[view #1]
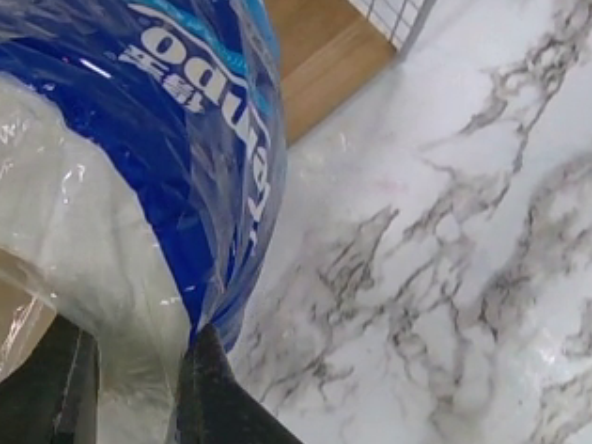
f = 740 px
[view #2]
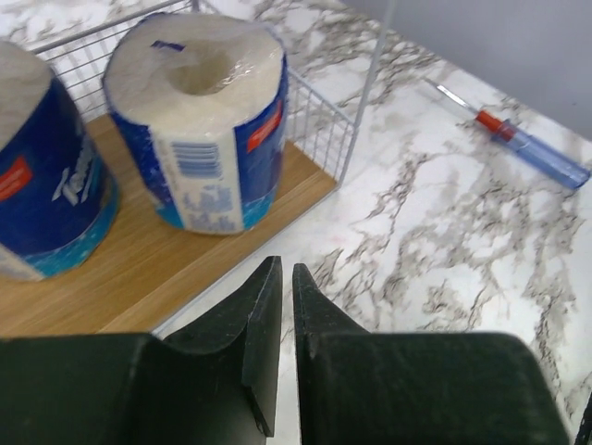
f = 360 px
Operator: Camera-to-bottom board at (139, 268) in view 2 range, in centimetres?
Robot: I'd say 25.8 cm.
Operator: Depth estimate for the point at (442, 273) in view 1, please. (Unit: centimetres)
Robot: Somewhere near 28.5 cm.
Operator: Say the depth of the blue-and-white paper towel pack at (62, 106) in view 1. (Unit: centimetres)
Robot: Approximately 10.3 cm.
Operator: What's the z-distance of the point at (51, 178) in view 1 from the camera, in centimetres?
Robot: I'd estimate 10.6 cm.
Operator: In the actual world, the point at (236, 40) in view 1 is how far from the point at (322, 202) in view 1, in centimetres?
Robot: Best guess: 13.0 cm.
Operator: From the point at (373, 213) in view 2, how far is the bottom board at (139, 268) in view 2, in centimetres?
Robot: About 19.4 cm.
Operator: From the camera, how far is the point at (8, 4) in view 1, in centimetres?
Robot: 12.1 cm, roughly.
